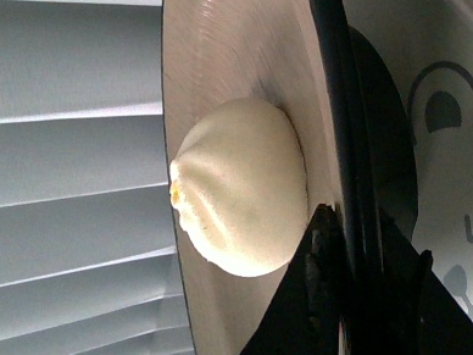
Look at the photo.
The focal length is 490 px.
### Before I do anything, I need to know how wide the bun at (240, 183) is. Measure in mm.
45 mm.

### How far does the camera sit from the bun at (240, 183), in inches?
6 in.

